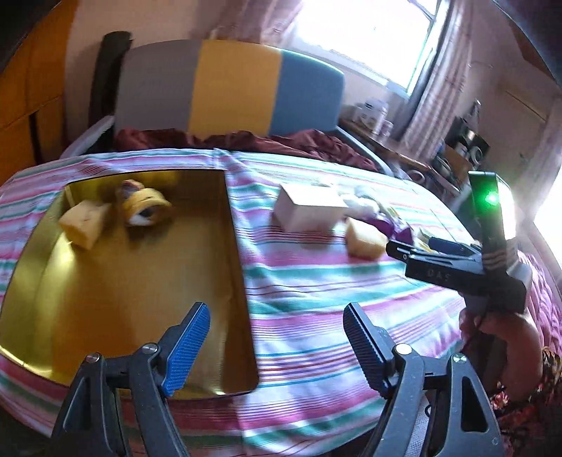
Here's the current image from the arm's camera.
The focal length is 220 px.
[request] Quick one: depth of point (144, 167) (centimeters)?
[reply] 35.1
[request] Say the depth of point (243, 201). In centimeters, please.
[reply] 34.3
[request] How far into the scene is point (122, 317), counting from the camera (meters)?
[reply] 0.168
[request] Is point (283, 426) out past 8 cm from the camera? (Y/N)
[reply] Y
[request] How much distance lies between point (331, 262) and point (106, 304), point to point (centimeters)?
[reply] 28.1
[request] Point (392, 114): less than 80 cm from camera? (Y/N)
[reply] N
